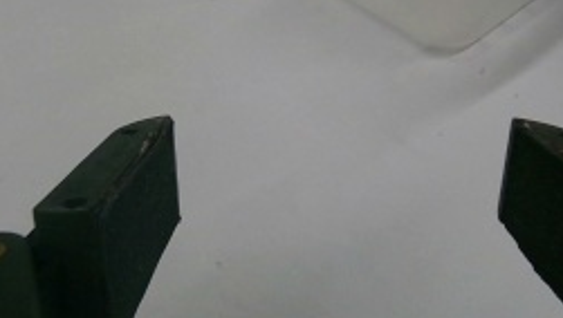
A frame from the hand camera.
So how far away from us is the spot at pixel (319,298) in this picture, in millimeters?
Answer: 183mm
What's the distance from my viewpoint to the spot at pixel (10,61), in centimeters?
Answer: 26.8cm
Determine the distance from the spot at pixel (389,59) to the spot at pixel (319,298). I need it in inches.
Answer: 5.5in
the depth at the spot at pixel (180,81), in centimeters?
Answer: 25.5cm
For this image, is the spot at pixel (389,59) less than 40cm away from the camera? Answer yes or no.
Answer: Yes
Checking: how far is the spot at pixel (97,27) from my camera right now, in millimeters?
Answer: 285mm
